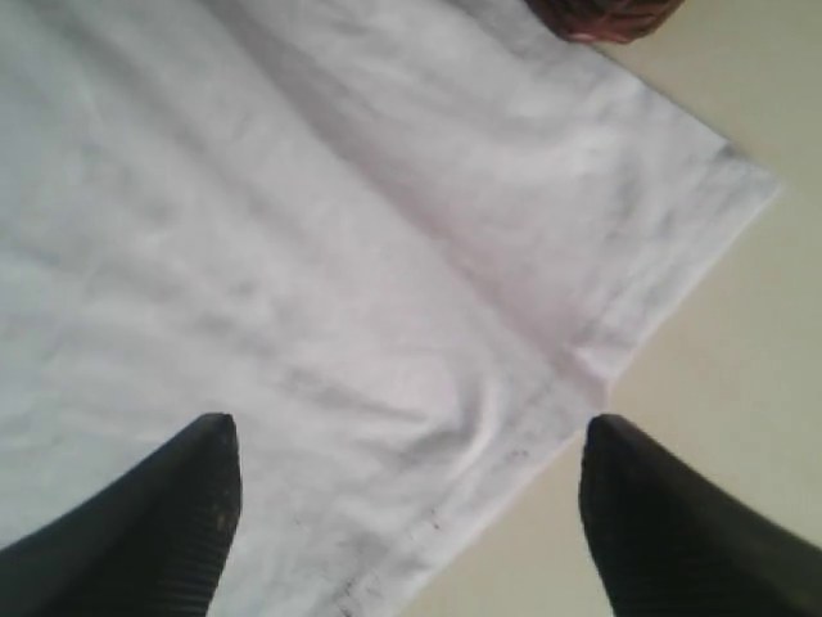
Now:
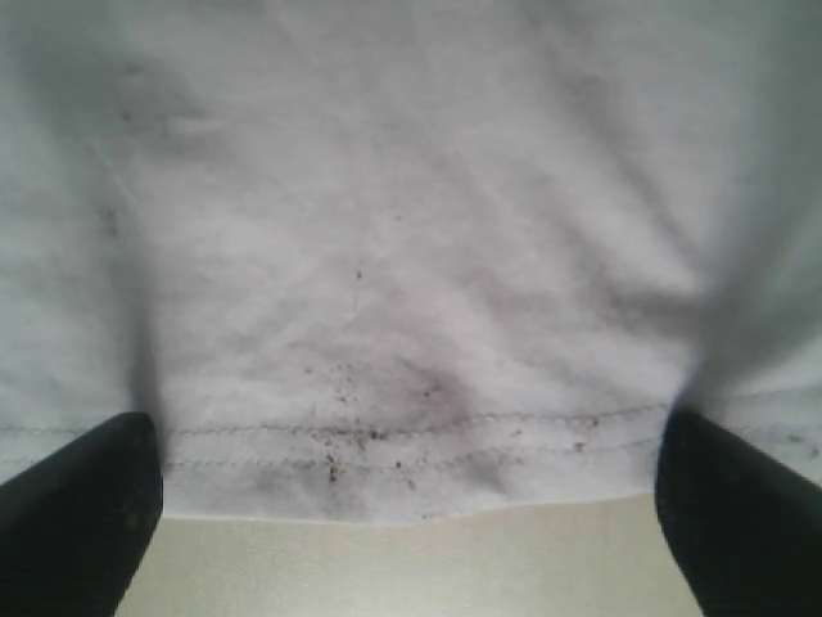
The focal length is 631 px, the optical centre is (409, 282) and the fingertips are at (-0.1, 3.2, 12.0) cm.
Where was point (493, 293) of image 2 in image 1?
[353, 488]
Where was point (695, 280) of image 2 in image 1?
[424, 425]
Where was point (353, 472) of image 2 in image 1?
[359, 607]
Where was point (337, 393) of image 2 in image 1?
[324, 578]
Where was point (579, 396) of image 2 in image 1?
[419, 504]
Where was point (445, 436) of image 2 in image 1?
[380, 562]
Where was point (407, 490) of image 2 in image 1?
[381, 600]
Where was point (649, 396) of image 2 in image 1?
[445, 483]
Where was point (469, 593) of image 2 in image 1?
out of view
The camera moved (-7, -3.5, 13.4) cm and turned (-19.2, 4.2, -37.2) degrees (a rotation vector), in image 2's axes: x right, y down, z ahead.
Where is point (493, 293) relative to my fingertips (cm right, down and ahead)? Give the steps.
In image 1: (353, 488)
Lens distortion: small
With the camera's turn undone = (353, 488) rotated by (19.2, -4.2, 37.2) degrees = (266, 197)
Parallax in x = 266 - 493 = -227 px
Pixels from centre = 266 - 409 = -143 px
Depth = (focal length * move right - pixels from centre * move ahead) / parallax = (631 * (-7) - (-143) * 13.4) / (-227) = (-4417 - (-1916.2)) / (-227) = -2500.8 / (-227) = 11.0 cm
Right of the camera = (x - centre x) * depth / focal length = (493 - 409) * 11.0 / 631 = 1.5 cm
Down from the camera = (y - centre y) * depth / focal length = (293 - 282) * 11.0 / 631 = 0.2 cm
From the fingertips = (right, down, depth) - fingertips = (1.5, 0.2, 11.0) - (-0.1, 3.2, 12.0) = (1.6, -3.0, -1.0) cm
Would the fingertips close on that exact spot? no
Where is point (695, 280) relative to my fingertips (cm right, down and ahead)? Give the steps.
In image 1: (424, 425)
Lens distortion: small
With the camera's turn undone = (424, 425) rotated by (19.2, -4.2, 37.2) degrees = (359, 191)
Parallax in x = 359 - 695 = -336 px
Pixels from centre = 359 - 409 = -50 px
Depth = (focal length * move right - pixels from centre * move ahead) / parallax = (631 * (-7) - (-50) * 13.4) / (-336) = (-4417 - (-670)) / (-336) = -3747 / (-336) = 11.2 cm
Right of the camera = (x - centre x) * depth / focal length = (695 - 409) * 11.2 / 631 = 5.1 cm
Down from the camera = (y - centre y) * depth / focal length = (280 - 282) * 11.2 / 631 = 0.0 cm
From the fingertips = (right, down, depth) - fingertips = (5.1, 0.0, 11.2) - (-0.1, 3.2, 12.0) = (5.2, -3.2, -0.8) cm
Would the fingertips close on that exact spot? no
